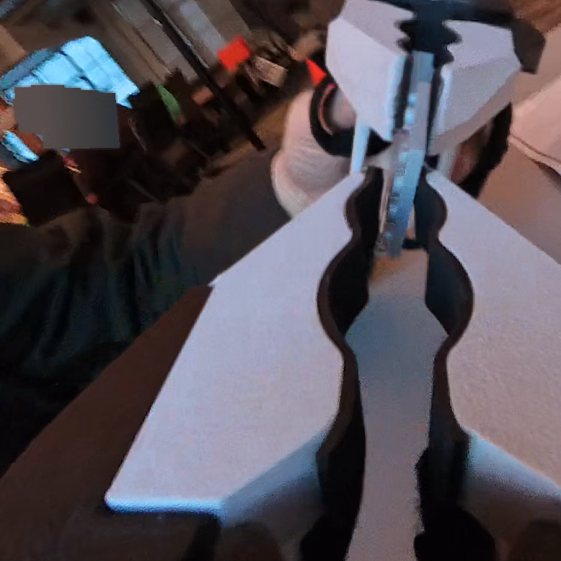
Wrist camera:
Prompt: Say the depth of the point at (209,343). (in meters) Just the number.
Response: 0.090

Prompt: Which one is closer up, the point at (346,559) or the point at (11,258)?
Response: point at (346,559)

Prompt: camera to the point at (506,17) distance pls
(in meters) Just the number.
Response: 0.210

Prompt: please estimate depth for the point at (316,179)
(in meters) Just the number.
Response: 0.275

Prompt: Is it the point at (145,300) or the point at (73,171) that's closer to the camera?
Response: point at (145,300)

